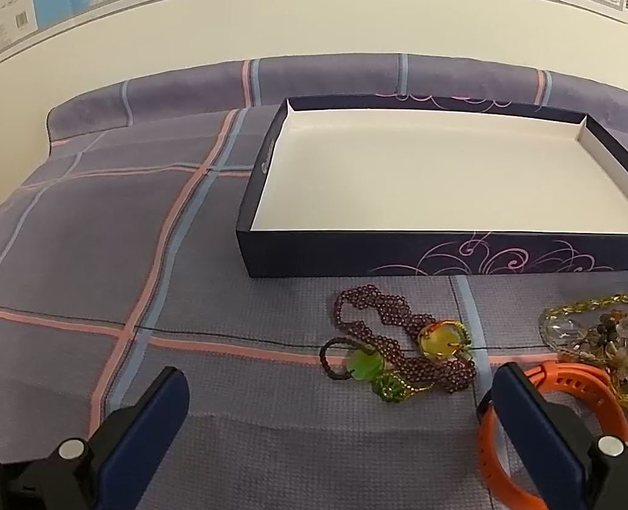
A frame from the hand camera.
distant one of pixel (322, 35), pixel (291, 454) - Pixel (322, 35)
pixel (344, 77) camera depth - 37 centimeters
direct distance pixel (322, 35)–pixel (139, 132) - 22 centimeters
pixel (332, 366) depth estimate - 16 centimeters
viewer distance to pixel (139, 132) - 35 centimeters
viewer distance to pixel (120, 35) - 37 centimeters
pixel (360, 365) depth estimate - 15 centimeters
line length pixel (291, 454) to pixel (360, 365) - 5 centimeters
